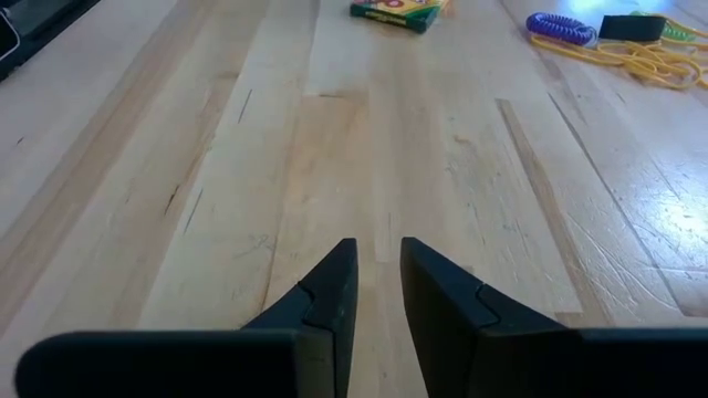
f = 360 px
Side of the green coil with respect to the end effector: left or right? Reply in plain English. My answer: right.
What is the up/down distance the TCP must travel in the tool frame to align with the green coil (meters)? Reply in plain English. Target offset 0.081m up.
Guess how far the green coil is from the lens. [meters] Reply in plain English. Around 0.333m.
